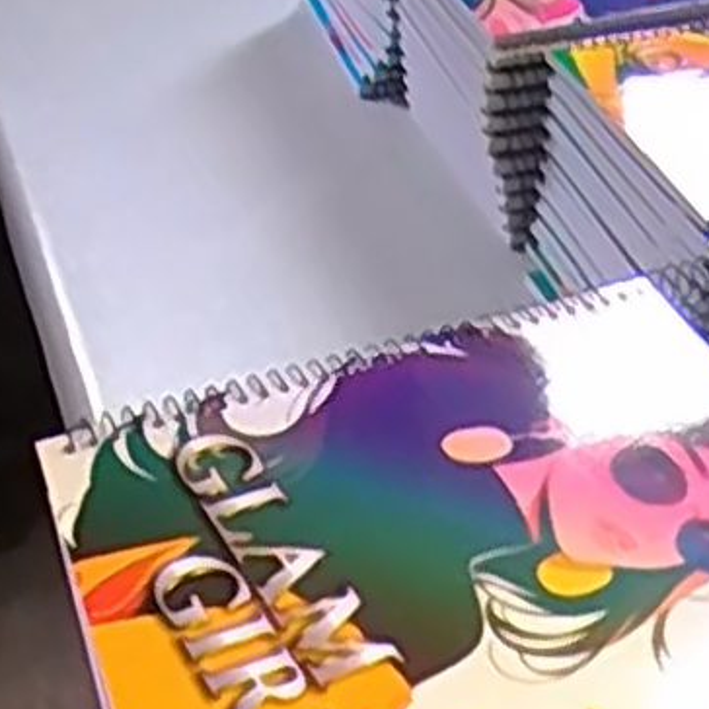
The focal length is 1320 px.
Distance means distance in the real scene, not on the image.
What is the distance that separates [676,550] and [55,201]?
0.428 metres

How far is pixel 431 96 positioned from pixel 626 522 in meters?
0.429

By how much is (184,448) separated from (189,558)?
0.038 meters

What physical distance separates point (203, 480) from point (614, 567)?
11.1cm

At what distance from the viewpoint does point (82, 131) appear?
73.6 centimetres

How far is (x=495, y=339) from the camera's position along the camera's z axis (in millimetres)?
405

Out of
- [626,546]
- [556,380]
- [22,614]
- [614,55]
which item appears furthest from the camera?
[22,614]

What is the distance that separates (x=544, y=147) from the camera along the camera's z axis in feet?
2.040

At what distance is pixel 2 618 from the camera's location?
141.1 centimetres

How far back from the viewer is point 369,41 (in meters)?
0.758

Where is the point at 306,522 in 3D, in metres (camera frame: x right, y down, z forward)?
(-0.013, 0.044, 0.353)

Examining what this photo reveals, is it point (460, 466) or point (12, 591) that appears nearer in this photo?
point (460, 466)

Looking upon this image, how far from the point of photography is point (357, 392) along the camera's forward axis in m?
0.388

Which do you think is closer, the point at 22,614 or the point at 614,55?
the point at 614,55

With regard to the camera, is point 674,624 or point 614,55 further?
point 614,55

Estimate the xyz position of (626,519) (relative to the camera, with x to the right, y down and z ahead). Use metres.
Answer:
(0.072, 0.043, 0.355)

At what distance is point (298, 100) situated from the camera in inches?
30.32

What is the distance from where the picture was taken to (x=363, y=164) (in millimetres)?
755

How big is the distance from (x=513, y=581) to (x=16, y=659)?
1.125m

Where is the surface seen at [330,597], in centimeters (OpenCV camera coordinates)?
(-0.6, 6.0, 33.5)

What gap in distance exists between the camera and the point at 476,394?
15.23 inches

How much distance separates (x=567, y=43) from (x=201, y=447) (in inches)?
12.23

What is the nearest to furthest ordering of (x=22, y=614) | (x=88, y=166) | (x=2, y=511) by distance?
(x=88, y=166) < (x=22, y=614) < (x=2, y=511)
